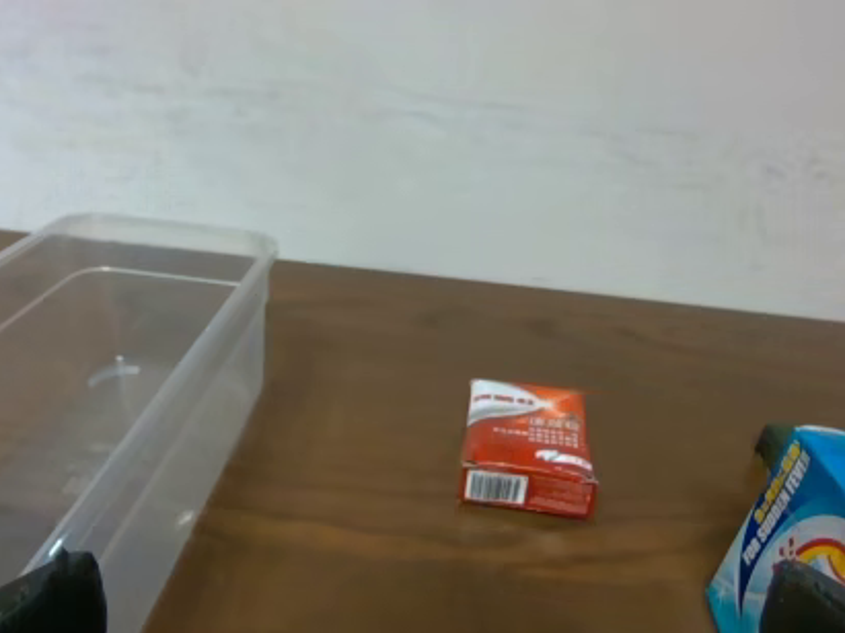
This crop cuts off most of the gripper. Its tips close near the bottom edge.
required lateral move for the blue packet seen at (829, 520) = right
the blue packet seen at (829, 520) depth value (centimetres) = 24.2
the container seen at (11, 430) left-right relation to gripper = left
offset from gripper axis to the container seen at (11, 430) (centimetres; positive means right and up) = (-22.5, -10.6)
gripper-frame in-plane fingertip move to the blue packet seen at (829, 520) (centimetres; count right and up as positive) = (14.5, -8.1)
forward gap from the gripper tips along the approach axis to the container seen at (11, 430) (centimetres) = 23.3
